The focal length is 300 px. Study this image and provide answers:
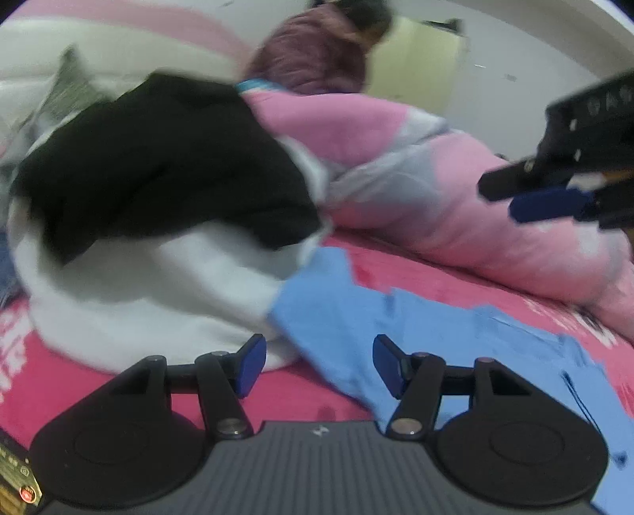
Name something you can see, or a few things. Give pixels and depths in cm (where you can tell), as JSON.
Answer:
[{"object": "red bed sheet", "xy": [456, 285], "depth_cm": 45.3}, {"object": "light blue shirt", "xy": [396, 337]}, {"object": "black garment", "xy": [159, 166], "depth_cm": 18.0}]

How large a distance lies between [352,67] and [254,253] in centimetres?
74.0

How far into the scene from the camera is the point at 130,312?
0.607 feet

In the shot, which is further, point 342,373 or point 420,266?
point 420,266

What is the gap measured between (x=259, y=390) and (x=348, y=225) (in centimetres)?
35.4

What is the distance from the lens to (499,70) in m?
1.697

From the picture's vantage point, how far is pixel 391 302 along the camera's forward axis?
0.347 meters

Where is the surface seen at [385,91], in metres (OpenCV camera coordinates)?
(0.465, -1.254, 1.748)

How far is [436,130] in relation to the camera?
0.472m

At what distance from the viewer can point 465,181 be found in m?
0.440

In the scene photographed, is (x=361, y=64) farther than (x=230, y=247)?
Yes

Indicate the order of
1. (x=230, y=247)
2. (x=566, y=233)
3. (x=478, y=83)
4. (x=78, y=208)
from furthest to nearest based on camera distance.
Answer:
(x=478, y=83) → (x=566, y=233) → (x=230, y=247) → (x=78, y=208)

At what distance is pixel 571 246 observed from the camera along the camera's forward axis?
449 millimetres

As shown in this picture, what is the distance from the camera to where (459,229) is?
17.87 inches

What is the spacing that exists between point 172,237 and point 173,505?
19.7cm

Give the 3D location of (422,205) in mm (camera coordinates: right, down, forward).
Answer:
(164, -106, 442)

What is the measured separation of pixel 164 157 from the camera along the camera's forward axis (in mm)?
182

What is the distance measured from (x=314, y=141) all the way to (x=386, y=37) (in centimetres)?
61.6
